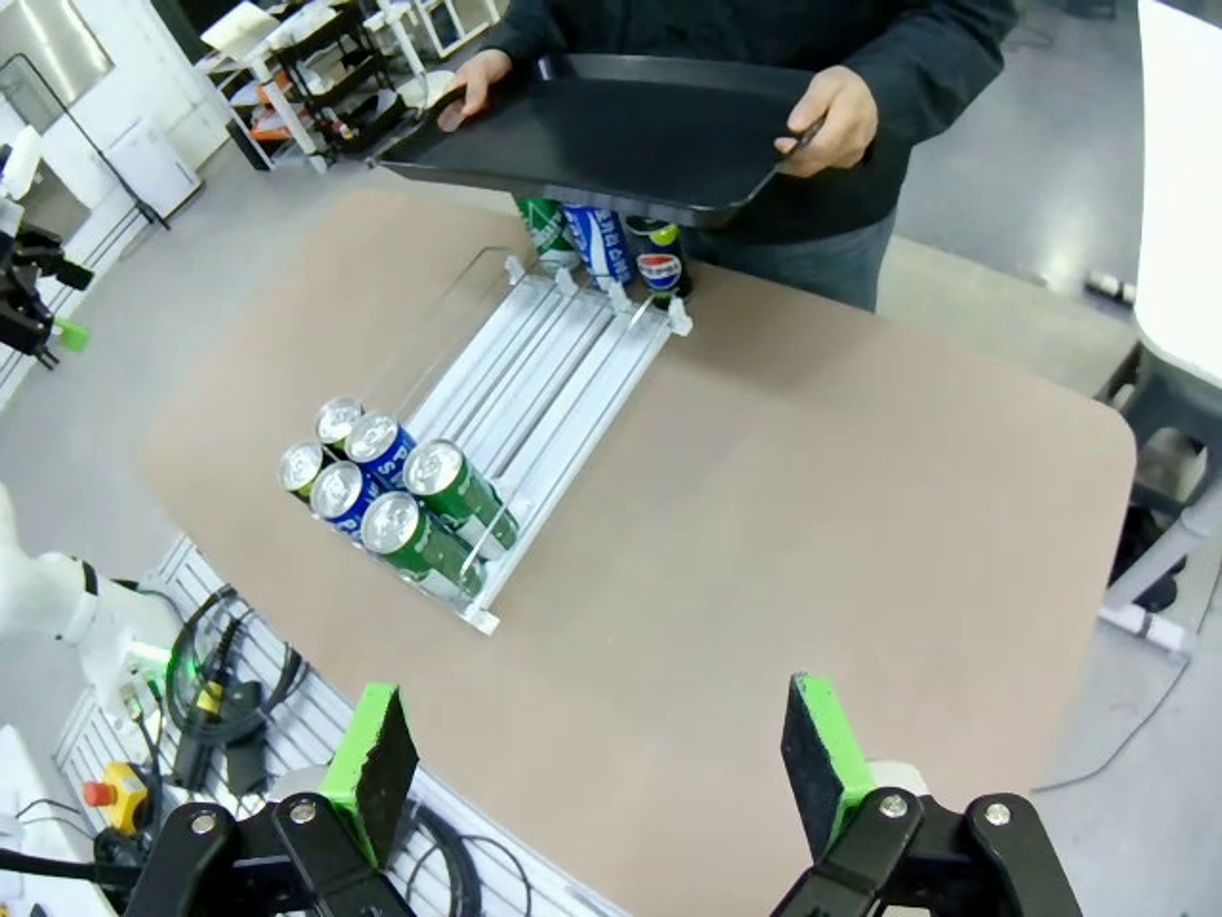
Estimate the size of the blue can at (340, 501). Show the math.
True size ≈ 5.1 cm
Edge pixels: (330, 523), (358, 468)
Size in the image = √((358 − 330)² + (523 − 468)²) = 62 px
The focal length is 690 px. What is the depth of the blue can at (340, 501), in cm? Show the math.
Distance from the camera = focal length × true size / size in the image = 690 × 5.1 / 62 = 56.8 cm
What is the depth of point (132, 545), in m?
2.055
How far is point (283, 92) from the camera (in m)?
2.476
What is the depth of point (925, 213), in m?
1.895
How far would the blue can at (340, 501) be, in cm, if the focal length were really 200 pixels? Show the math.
Distance from the camera = focal length × true size / size in the image = 200 × 5.1 / 62 = 16.5 cm
